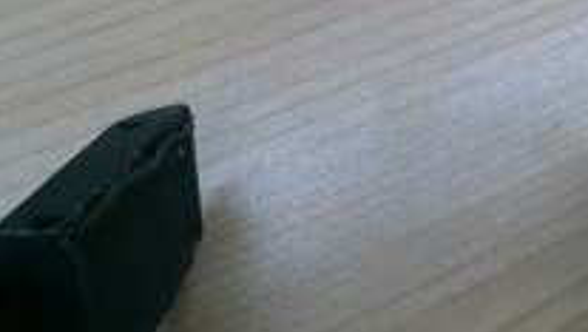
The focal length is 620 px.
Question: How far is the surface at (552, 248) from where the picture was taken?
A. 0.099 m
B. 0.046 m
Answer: A. 0.099 m

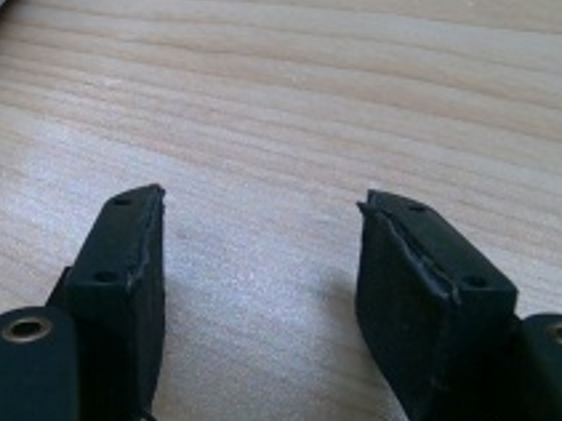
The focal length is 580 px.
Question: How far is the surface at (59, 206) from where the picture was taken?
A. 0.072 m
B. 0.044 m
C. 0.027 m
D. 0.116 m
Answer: D. 0.116 m

